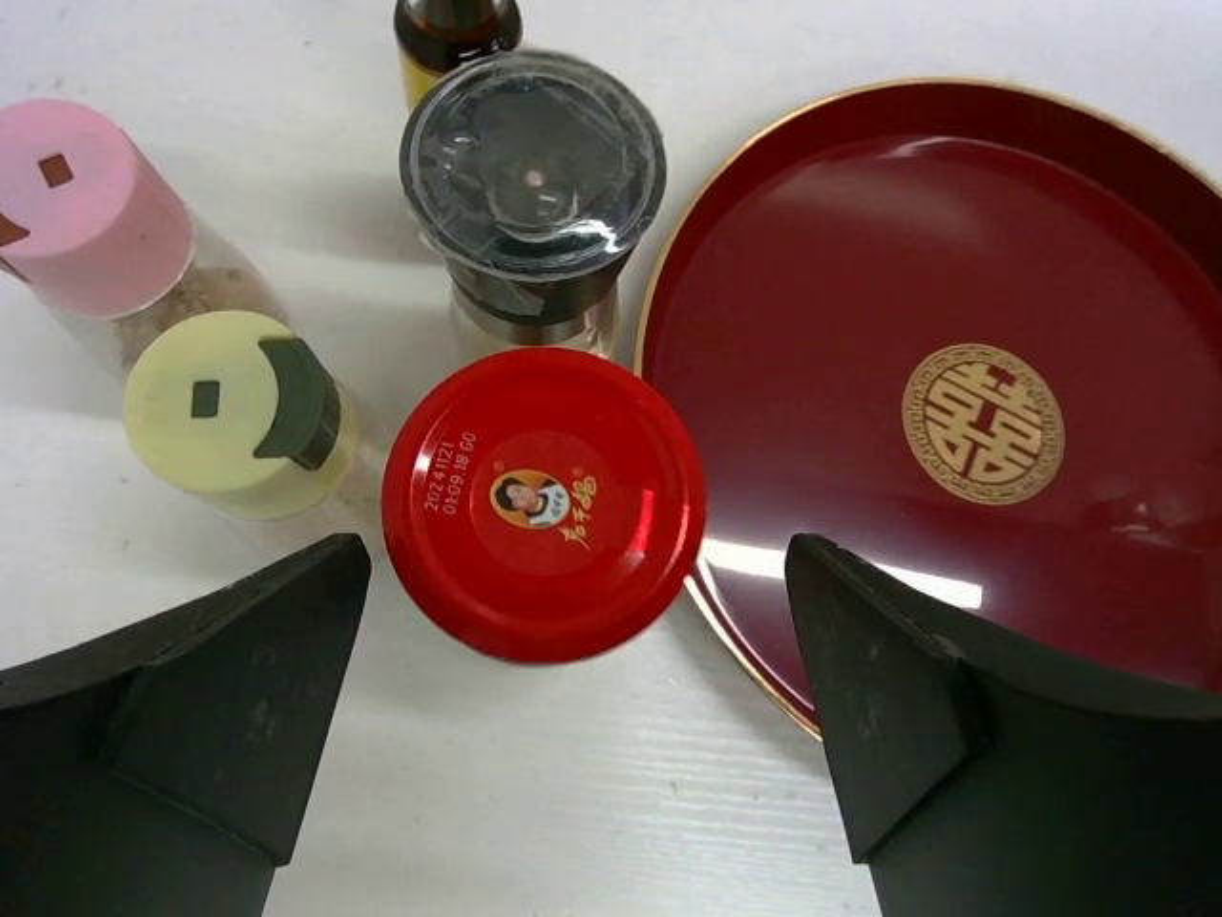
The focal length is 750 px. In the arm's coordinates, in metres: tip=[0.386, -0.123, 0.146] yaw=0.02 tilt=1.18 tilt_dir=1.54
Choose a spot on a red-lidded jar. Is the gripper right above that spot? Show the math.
Red-lidded jar: pixel (545, 486)
Going straight down, the gripper lands at: (573, 552)
Gap right in the picture ≈ -0.007 m
Gap up in the picture ≈ 0.013 m
Picture right, in the arm's axes = (cos(yaw), sin(yaw)) = (cos(0.02), sin(0.02)) = (1.000, 0.020)
Picture up, in the arm's axes = (-sin(yaw), cos(yaw)) = (-0.020, 1.000)
Move = gap right × picture right + gap up × picture up = -0.007 × (1.000, 0.020) + 0.013 × (-0.020, 1.000) = (-0.007, 0.013) m
Goal = tip + move = (0.386, -0.123) + (-0.007, 0.013) = (0.379, -0.110) m
Distance to move = √((-0.007)² + 0.013²) = 0.015 m
Lined up (within 0.02 m)? 0.015 < 0.02, so yes
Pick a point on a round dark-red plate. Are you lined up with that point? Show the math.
Round dark-red plate: pixel (930, 342)
Going straight down, the gripper lands at: (573, 552)
Gap right in the picture ≈ 0.162 m
Gap up in the picture ≈ 0.114 m
Picture right, in the arm's axes = (cos(yaw), sin(yaw)) = (cos(0.02), sin(0.02)) = (1.000, 0.020)
Picture up, in the arm's axes = (-sin(yaw), cos(yaw)) = (-0.020, 1.000)
Move = gap right × picture right + gap up × picture up = 0.162 × (1.000, 0.020) + 0.114 × (-0.020, 1.000) = (0.160, 0.117) m
Goal = tip + move = (0.386, -0.123) + (0.160, 0.117) = (0.546, -0.006) m
Distance to move = √(0.160² + 0.117²) = 0.198 m
Lined up (within 0.02 m)? 0.198 ≥ 0.02, so no
